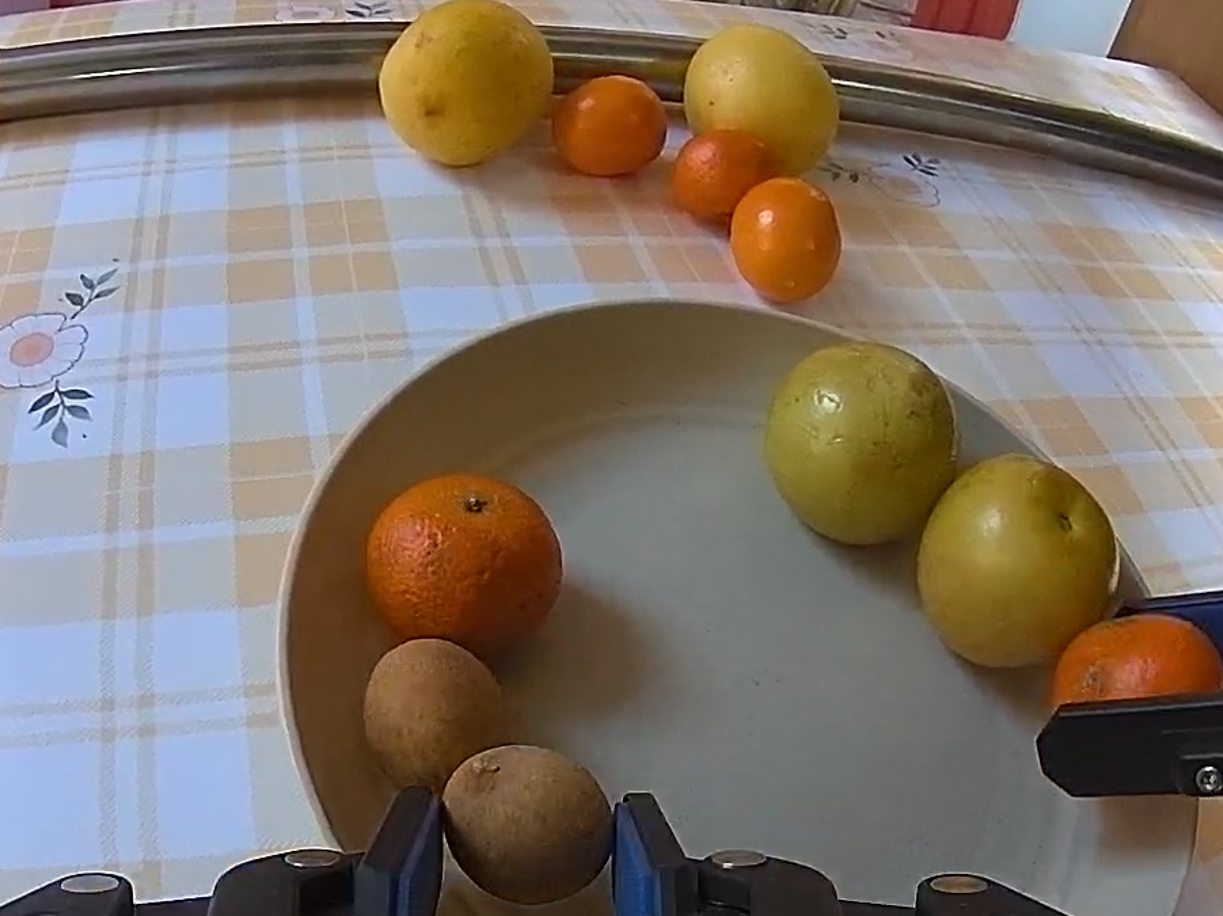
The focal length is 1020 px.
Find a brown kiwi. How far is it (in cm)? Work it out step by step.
Pixel: (432, 711)
Endpoints: (370, 750), (487, 670)
Apparent size = sqrt((487 - 370)**2 + (750 - 670)**2) = 142 px
Actual size ~ 2.5 cm
Depth = focal length * actual size / apparent size = 1020 * 2.5 / 142 = 18.0 cm
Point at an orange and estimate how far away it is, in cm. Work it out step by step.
Pixel: (466, 558)
Endpoints: (365, 540), (561, 584)
Apparent size = sqrt((561 - 365)**2 + (584 - 540)**2) = 201 px
Actual size ~ 3.8 cm
Depth = focal length * actual size / apparent size = 1020 * 3.8 / 201 = 19.3 cm
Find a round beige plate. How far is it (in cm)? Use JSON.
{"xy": [717, 742], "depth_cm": 20.2}
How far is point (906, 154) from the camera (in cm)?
38.2
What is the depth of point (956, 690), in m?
0.215
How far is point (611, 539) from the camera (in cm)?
22.8
